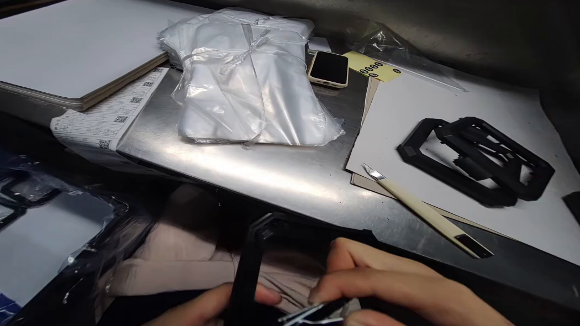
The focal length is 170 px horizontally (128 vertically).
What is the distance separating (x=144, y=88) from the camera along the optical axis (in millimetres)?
211

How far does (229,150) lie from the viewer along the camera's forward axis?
21.7 cm

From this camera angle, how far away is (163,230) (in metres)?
0.353

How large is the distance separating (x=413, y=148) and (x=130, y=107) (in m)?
0.404

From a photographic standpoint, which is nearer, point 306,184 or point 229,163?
point 229,163

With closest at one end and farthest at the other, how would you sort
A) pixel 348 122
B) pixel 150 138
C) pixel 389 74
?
pixel 150 138 < pixel 348 122 < pixel 389 74

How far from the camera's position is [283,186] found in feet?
0.713

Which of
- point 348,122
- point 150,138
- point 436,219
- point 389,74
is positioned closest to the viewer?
point 150,138

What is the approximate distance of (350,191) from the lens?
24.4 centimetres

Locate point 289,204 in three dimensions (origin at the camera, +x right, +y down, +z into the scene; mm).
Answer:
(-2, 60, 209)

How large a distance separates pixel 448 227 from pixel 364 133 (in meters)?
0.167

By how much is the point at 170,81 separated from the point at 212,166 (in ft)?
0.713

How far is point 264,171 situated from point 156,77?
0.281m

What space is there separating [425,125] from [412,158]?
0.305ft

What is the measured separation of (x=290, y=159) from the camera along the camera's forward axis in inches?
9.50

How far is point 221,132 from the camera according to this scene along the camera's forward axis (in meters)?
0.205

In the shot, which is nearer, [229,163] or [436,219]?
[229,163]

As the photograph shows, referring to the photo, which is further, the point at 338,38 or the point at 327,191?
the point at 338,38

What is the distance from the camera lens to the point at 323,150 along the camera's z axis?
0.869 ft

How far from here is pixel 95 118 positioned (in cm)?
16.2

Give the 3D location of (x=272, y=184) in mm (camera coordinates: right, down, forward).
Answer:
(-22, 33, 213)

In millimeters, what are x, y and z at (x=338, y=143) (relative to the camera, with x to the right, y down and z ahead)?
(67, -38, 278)

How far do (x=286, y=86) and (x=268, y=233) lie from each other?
0.257m
